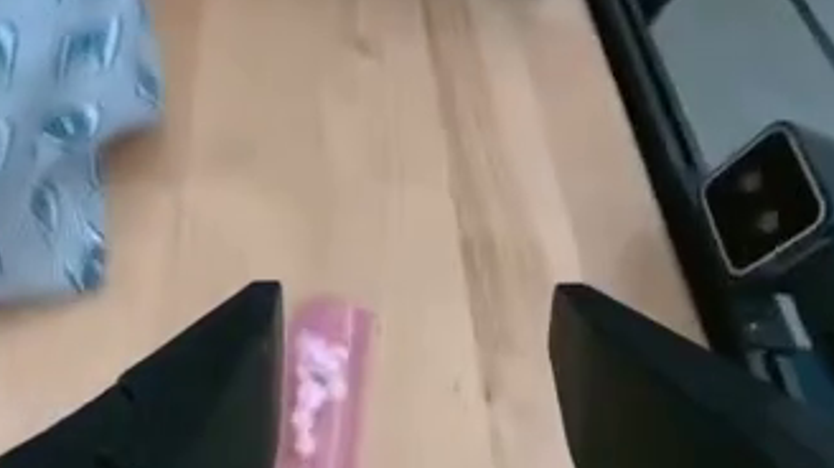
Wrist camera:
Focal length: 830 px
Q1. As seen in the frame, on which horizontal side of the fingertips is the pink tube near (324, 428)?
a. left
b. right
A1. a

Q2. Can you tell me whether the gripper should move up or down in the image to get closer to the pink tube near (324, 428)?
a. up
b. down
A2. b

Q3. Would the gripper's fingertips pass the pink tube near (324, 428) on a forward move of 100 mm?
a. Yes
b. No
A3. a

